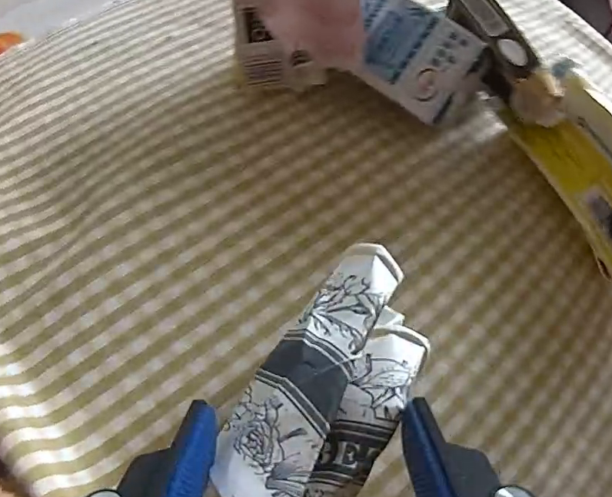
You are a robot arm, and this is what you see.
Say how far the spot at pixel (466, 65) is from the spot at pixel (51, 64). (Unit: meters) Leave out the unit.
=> 0.237
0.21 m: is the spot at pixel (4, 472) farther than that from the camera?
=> no
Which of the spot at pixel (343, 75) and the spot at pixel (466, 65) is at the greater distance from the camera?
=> spot at pixel (343, 75)
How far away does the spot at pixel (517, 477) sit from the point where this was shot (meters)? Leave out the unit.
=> 0.161
